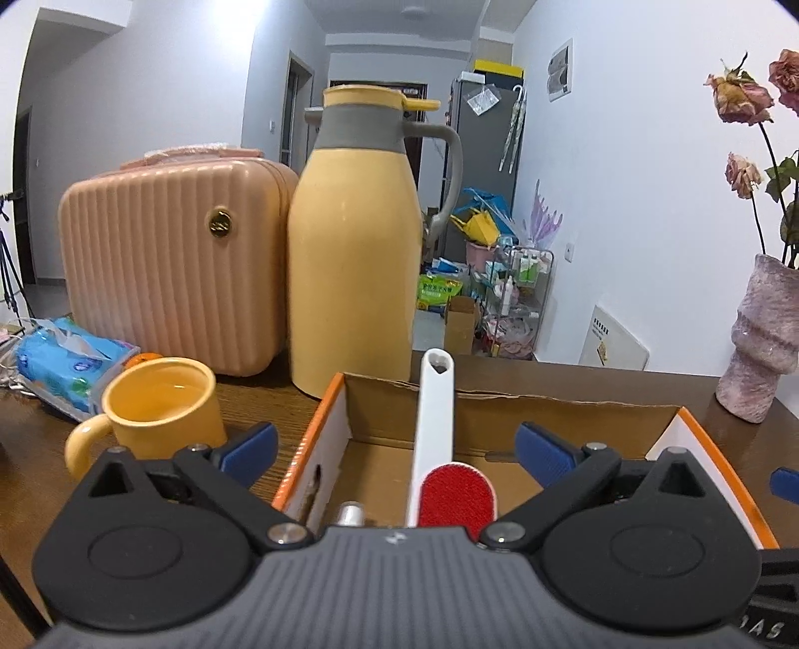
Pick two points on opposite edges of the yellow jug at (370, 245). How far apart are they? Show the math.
Real span ≈ 13.3 cm
Edge pixels: (288, 232), (421, 253)
Apparent span = sqrt((421 - 288)^2 + (253 - 232)^2) = 135 px
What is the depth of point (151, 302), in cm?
34.4
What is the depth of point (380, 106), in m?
0.298
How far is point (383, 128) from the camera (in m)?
0.309
